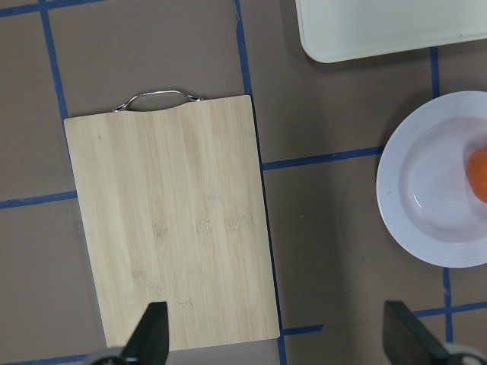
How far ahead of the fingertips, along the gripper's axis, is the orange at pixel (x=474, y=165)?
280 millimeters
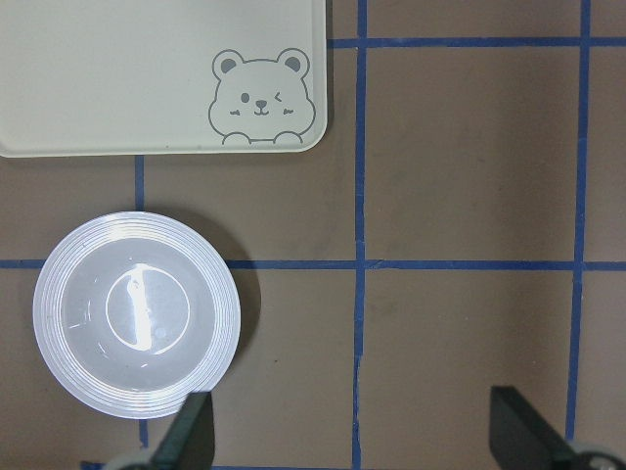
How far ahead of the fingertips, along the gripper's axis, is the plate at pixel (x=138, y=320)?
341 millimeters
